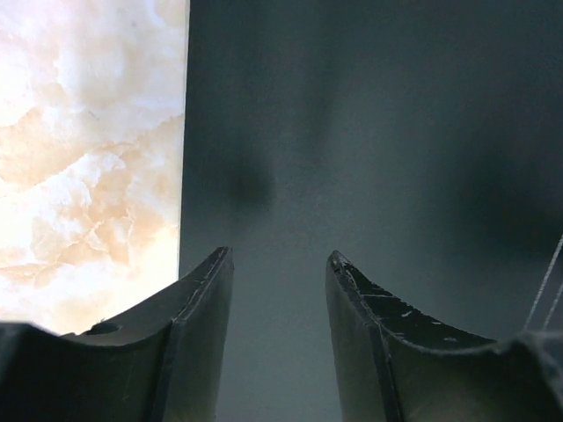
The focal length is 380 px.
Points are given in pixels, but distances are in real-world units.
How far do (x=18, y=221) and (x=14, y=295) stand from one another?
3.7 cm

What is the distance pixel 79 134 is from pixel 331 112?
10.8 cm

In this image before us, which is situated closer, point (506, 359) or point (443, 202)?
point (506, 359)

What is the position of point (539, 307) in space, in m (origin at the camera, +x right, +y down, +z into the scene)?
(0.181, 0.068, 0.267)

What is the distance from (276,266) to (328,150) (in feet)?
0.21

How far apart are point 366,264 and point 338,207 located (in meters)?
0.04

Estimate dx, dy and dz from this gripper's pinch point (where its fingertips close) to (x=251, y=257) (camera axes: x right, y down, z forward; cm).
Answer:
(-1.3, 0.4, 4.3)

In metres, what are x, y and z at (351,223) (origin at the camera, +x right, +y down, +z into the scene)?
(0.037, 0.007, 0.200)

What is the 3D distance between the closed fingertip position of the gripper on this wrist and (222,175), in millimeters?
49

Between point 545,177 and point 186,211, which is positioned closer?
point 186,211

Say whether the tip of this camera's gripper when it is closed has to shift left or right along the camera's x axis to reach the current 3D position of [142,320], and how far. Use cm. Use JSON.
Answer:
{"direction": "left", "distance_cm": 2.7}

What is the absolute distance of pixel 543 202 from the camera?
229 mm

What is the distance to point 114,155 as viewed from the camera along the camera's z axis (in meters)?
0.16

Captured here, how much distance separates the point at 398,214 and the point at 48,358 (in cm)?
19.0

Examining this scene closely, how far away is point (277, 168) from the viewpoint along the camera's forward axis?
0.18 meters

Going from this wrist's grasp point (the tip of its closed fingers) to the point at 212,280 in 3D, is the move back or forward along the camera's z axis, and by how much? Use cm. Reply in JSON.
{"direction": "back", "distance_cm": 4.2}

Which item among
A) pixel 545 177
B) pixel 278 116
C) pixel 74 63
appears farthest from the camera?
pixel 545 177

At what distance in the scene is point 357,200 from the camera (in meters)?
0.20

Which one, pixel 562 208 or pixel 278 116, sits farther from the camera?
pixel 562 208

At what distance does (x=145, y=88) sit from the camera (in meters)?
0.15

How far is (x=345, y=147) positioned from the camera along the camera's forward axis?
18.3 centimetres

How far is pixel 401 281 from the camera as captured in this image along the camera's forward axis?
8.80 inches

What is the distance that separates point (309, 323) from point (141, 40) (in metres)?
0.17

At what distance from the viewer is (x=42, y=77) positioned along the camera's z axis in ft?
0.46

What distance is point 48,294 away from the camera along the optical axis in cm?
17.2

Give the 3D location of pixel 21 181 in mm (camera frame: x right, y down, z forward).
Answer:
(-106, -12, 152)

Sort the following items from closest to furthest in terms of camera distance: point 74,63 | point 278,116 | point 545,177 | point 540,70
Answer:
point 74,63 < point 278,116 < point 540,70 < point 545,177
